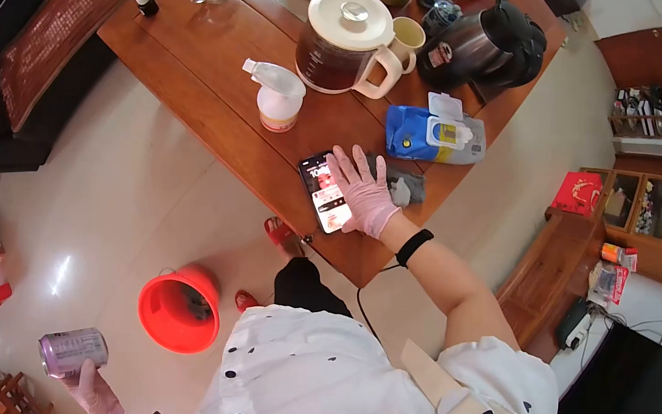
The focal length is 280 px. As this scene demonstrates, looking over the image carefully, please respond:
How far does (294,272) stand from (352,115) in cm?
50.7

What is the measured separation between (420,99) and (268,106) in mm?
367

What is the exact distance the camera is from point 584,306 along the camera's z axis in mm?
1042

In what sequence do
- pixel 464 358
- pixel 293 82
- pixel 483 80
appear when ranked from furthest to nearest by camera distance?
1. pixel 483 80
2. pixel 293 82
3. pixel 464 358

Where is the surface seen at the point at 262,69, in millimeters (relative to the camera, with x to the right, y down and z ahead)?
(-90, -187, 343)

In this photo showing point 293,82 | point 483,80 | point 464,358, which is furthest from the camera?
point 483,80

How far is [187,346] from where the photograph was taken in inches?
34.20

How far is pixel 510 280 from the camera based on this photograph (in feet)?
4.389

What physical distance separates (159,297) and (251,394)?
1.025 meters

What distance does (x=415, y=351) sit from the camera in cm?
23.0

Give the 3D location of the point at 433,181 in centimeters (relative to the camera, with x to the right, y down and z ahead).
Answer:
(23.9, -6.3, 62.9)

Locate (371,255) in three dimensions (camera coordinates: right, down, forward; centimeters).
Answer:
(9.0, 10.7, 61.3)

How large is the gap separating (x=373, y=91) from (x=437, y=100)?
5.55 inches

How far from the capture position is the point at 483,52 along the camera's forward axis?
427 millimetres

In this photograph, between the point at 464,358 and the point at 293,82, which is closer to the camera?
the point at 464,358

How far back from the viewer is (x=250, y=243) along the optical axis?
1.178 metres

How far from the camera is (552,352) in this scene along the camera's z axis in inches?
41.41

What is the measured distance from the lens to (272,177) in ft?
1.837

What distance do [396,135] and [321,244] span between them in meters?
0.273

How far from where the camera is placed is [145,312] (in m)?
0.852

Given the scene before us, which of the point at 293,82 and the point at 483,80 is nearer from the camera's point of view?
the point at 293,82

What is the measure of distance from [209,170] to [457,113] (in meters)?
0.944
